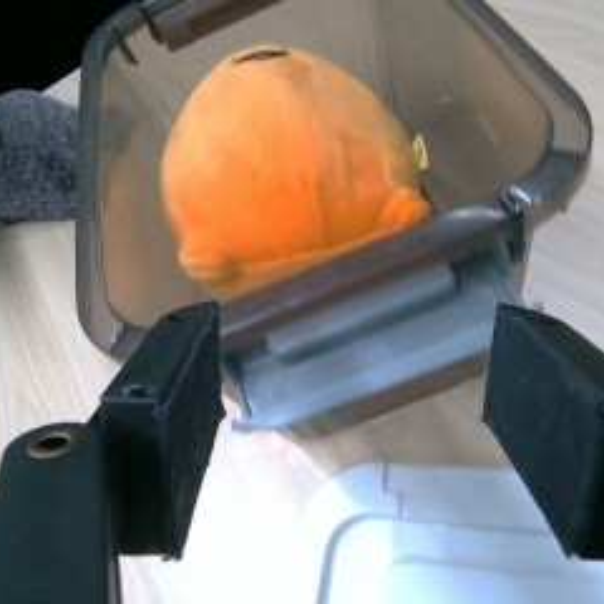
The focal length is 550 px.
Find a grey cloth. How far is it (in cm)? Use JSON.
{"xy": [18, 184], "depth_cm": 42.3}
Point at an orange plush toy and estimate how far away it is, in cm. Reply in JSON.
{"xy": [288, 162], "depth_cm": 22.3}
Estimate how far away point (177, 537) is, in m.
0.075
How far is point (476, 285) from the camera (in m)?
0.159
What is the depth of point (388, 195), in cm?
23.1
